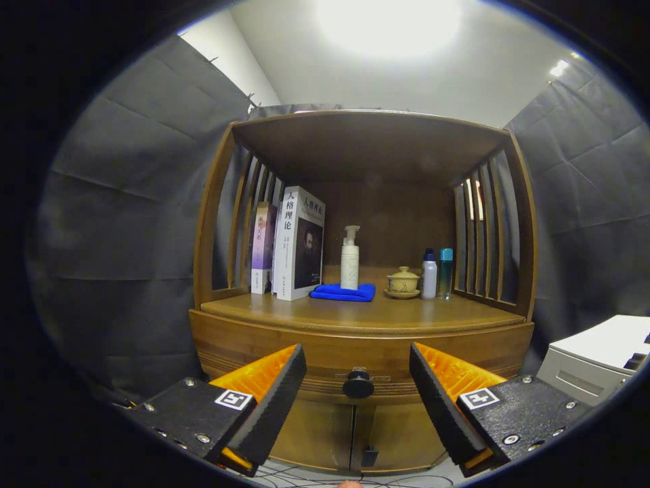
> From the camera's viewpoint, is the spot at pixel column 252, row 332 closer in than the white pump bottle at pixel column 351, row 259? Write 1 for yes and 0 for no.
1
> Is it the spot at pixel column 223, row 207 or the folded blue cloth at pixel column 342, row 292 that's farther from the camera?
spot at pixel column 223, row 207
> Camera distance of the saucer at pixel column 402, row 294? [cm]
46.5
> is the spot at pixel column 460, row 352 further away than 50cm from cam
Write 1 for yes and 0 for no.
0
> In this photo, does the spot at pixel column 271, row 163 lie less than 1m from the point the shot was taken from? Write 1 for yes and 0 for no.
1
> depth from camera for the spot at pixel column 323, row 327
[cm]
27.4
